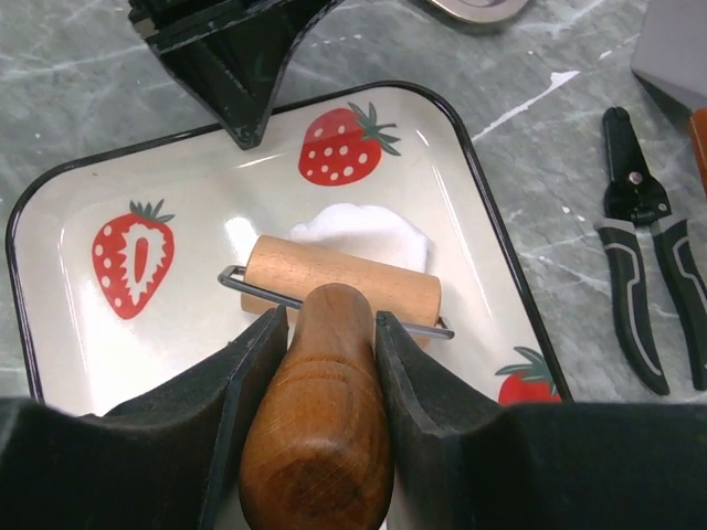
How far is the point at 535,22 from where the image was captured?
1.060ft

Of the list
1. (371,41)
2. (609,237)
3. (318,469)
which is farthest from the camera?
(371,41)

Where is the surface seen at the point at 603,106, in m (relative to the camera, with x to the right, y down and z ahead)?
(0.164, -0.104, 0.313)

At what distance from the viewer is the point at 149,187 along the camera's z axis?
0.28m

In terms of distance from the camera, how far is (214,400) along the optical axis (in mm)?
79

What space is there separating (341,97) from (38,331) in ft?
0.73

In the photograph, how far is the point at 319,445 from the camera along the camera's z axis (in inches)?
3.30

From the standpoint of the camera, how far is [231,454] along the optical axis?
0.09 meters

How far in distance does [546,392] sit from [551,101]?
0.18 metres

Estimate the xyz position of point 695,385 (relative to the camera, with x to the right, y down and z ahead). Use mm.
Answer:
(196, 69, 275)

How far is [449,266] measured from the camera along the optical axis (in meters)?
0.28

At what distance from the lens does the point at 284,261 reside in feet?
0.74

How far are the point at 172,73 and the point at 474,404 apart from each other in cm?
21.4

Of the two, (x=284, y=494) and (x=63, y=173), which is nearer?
(x=284, y=494)

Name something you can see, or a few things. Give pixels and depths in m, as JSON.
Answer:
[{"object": "single flattened dough", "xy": [362, 234], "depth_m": 0.269}]

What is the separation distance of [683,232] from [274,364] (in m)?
0.27

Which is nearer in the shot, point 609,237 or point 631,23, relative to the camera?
point 609,237

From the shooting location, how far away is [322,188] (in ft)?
0.94
